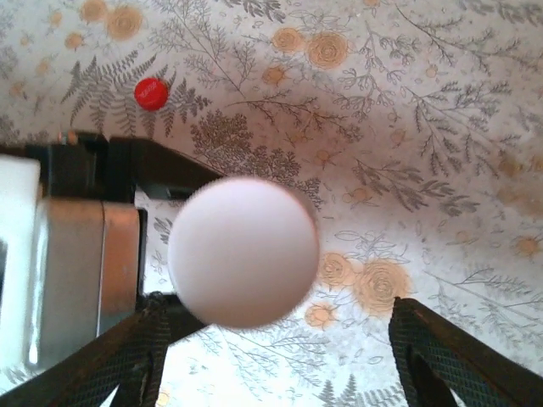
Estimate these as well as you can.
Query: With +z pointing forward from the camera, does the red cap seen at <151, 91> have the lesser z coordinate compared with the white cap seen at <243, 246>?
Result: no
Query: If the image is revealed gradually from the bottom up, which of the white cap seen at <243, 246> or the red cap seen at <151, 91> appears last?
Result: the red cap
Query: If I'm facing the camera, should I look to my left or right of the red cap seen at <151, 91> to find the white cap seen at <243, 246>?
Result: left
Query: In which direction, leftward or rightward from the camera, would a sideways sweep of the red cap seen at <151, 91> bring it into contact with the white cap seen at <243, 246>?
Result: rightward
